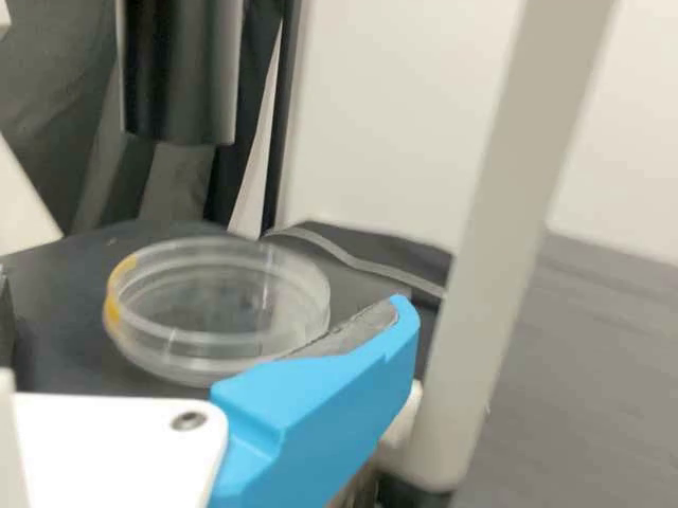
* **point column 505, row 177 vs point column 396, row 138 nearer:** point column 505, row 177
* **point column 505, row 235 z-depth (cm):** 14
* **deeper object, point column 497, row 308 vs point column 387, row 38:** point column 387, row 38
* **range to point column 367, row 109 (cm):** 93
